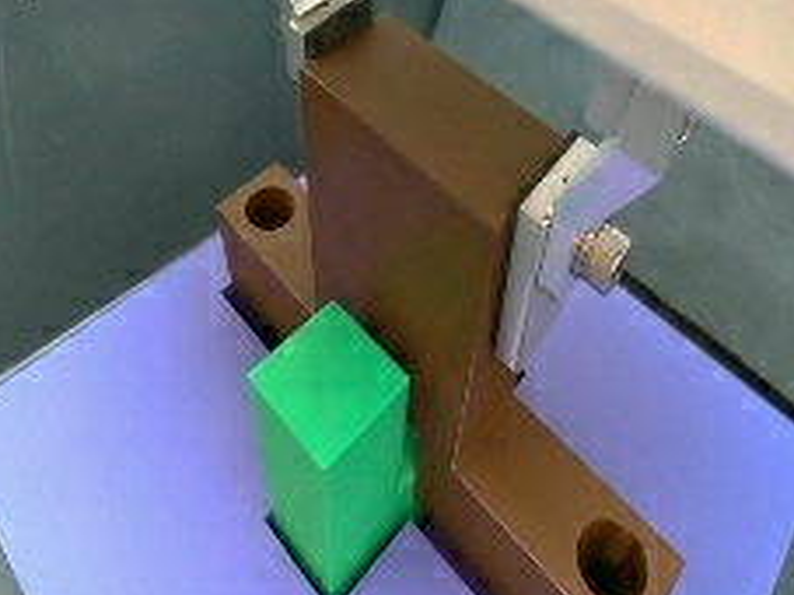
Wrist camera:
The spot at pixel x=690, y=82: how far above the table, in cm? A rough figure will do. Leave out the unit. 13
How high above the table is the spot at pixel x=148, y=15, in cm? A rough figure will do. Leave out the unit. 4
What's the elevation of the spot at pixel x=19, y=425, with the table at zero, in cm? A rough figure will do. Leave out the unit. 0
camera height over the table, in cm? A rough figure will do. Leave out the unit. 16
